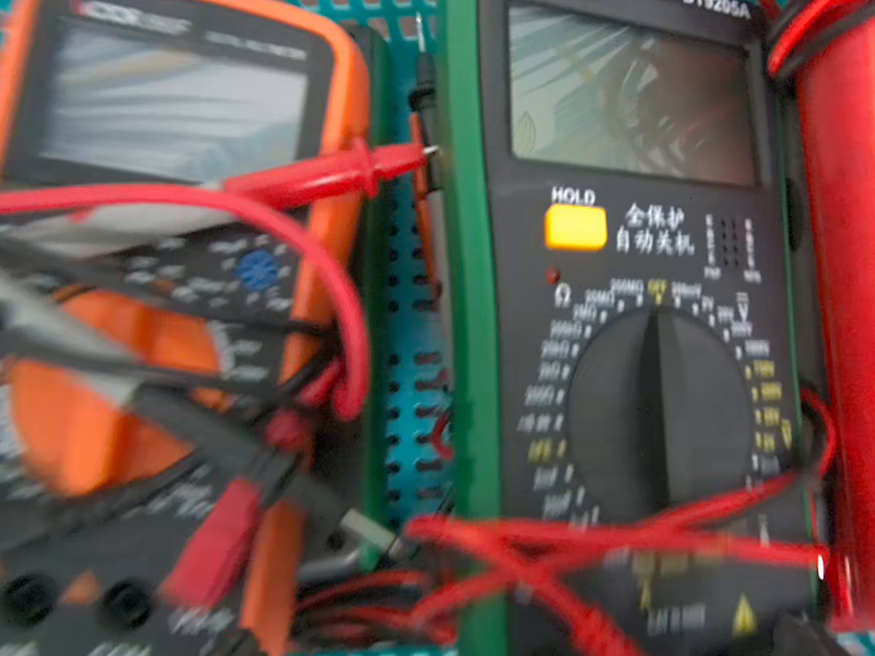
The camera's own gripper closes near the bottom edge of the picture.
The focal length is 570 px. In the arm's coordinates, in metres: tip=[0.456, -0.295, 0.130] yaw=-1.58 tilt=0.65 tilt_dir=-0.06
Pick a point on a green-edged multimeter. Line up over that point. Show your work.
Green-edged multimeter: pixel (633, 351)
Spot straight below the gripper: (520, 635)
Offset right in the picture ≈ 0.024 m
Offset up in the picture ≈ 0.048 m
Picture right, in the arm's axes = (cos(yaw), sin(yaw)) = (cos(-1.58), sin(-1.58)) = (-0.009, -1.000)
Picture up, in the arm's axes = (-sin(yaw), cos(yaw)) = (1.000, -0.009)
Move = offset right × picture right + offset up × picture up = 0.024 × (-0.009, -1.000) + 0.048 × (1.000, -0.009) = (0.048, -0.024) m
Goal = tip + move = (0.456, -0.295) + (0.048, -0.024) = (0.504, -0.319) m
Length of the move = √(0.048² + (-0.024)²) = 0.054 m
Lined up before moving (within 0.02 m)? 0.054 ≥ 0.02, so no
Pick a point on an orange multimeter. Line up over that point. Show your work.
Orange multimeter: pixel (134, 351)
Spot straight below the gripper: (520, 635)
Offset right in the picture ≈ -0.079 m
Offset up in the picture ≈ 0.049 m
Picture right, in the arm's axes = (cos(yaw), sin(yaw)) = (cos(-1.58), sin(-1.58)) = (-0.009, -1.000)
Picture up, in the arm's axes = (-sin(yaw), cos(yaw)) = (1.000, -0.009)
Move = offset right × picture right + offset up × picture up = -0.079 × (-0.009, -1.000) + 0.049 × (1.000, -0.009) = (0.050, 0.079) m
Goal = tip + move = (0.456, -0.295) + (0.050, 0.079) = (0.506, -0.216) m
Length of the move = √(0.050² + 0.079²) = 0.093 m
Lined up before moving (within 0.02 m)? 0.093 ≥ 0.02, so no
